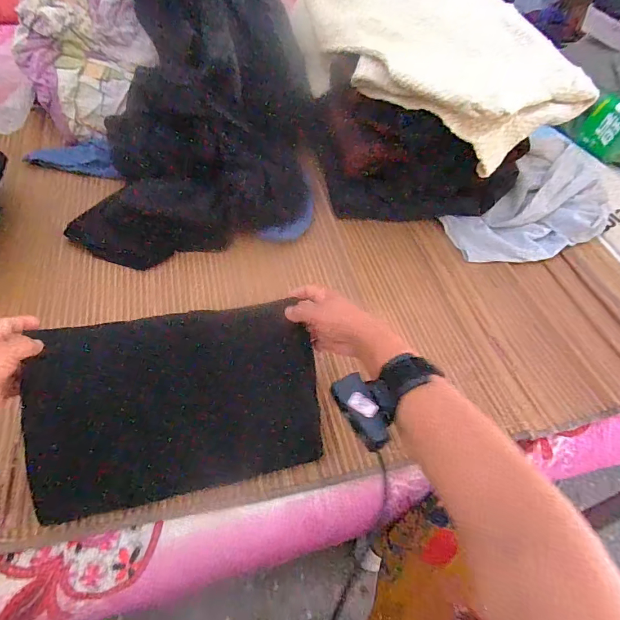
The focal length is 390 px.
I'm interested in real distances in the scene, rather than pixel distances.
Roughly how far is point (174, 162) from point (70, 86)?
24.6 cm

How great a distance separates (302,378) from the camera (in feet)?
1.56

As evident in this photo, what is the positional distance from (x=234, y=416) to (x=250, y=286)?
21.8cm

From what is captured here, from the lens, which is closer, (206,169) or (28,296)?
(28,296)

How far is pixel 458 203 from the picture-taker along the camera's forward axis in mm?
709

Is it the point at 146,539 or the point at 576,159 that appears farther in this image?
the point at 576,159

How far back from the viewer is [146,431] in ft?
1.43

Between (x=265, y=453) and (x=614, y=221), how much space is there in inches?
28.85

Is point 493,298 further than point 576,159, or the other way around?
point 576,159

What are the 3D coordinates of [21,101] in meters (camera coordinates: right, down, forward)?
(-0.560, -0.403, 0.717)

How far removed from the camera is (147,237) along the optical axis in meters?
0.60

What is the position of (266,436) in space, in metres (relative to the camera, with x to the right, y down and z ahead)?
(-0.054, 0.151, 0.466)

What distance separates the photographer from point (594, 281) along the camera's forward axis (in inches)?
27.21

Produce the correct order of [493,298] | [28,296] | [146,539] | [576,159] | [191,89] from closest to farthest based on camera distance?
[146,539], [28,296], [191,89], [493,298], [576,159]

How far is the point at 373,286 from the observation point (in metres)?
0.63

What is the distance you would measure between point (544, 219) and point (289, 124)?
0.49 m

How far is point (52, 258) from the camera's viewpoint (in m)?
0.57

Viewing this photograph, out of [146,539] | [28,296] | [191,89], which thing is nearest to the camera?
[146,539]

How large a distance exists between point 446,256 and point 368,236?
0.454 feet

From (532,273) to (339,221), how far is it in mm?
340

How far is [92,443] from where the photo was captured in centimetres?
41.3

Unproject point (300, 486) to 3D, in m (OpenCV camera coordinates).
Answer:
(-0.012, 0.204, 0.456)

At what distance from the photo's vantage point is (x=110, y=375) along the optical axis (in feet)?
1.40
